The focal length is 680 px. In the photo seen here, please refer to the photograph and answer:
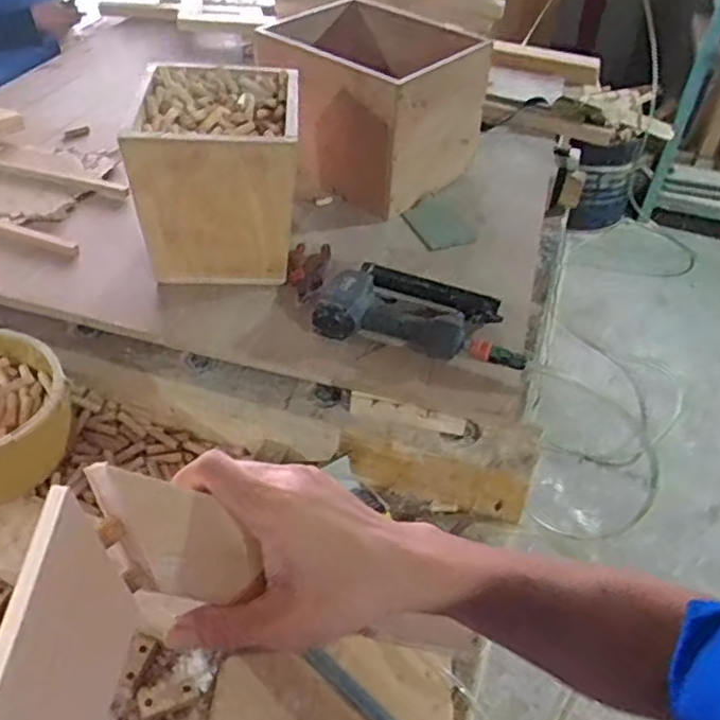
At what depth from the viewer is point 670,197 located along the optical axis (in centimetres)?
265.9

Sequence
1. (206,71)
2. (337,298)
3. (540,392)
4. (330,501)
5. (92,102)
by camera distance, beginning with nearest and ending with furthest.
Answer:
1. (330,501)
2. (337,298)
3. (206,71)
4. (92,102)
5. (540,392)

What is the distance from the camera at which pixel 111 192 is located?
1.19 metres

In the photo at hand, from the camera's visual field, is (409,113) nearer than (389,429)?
No

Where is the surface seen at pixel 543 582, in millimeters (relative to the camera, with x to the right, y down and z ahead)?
(110, 133, 402)

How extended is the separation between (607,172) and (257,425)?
2.21 metres

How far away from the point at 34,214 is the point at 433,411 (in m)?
0.73

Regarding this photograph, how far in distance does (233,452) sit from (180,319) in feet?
0.67

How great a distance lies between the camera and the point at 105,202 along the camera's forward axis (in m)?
1.19

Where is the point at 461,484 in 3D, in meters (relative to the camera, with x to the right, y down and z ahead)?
(0.137, 0.167, 0.908)

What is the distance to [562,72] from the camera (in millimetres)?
1484

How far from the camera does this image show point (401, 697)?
726 millimetres

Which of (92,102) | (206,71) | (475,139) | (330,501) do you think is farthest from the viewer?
(92,102)

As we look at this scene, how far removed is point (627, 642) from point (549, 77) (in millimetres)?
1374

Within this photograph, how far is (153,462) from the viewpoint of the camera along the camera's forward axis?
0.94 meters

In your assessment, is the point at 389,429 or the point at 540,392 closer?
the point at 389,429

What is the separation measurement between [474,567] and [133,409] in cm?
72.0

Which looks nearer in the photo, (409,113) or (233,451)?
(233,451)

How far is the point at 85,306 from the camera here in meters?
1.07

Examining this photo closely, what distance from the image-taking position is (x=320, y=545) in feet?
1.21

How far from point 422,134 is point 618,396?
1.51 m

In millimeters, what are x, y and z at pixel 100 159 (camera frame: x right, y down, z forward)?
(-486, -375, 1268)

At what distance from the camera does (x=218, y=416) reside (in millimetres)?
963
